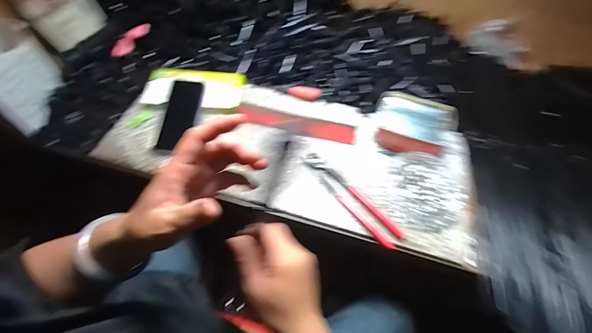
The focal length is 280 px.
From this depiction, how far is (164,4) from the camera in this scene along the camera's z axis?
65.7cm

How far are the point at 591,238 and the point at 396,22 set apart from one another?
1.892 ft

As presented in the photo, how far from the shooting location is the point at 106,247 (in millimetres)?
252

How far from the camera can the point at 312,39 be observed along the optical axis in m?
0.609

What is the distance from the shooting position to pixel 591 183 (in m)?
0.461

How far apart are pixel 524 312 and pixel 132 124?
697mm

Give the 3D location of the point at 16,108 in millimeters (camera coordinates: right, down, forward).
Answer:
(-490, -102, 489)

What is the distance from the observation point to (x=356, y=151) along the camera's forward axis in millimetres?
516

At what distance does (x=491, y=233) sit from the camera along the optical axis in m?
0.443

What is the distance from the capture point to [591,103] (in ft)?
1.691

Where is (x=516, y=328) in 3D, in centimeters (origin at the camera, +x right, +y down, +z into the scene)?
(28.9, 21.2, 36.4)

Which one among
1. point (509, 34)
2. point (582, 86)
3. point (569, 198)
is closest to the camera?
point (569, 198)

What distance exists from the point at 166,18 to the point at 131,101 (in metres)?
0.230

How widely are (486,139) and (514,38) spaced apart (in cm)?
35.5

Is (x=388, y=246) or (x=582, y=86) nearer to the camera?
(x=388, y=246)

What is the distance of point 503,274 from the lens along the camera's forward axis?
16.04 inches

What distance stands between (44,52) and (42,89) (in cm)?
6.7

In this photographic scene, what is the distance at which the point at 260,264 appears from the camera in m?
0.279

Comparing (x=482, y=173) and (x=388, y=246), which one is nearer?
(x=388, y=246)

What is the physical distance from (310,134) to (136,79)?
0.394 metres

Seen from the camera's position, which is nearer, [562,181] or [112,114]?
[562,181]

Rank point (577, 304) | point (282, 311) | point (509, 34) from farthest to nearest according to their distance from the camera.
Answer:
point (509, 34), point (577, 304), point (282, 311)

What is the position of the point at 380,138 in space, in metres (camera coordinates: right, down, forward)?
(0.156, -0.051, 0.512)
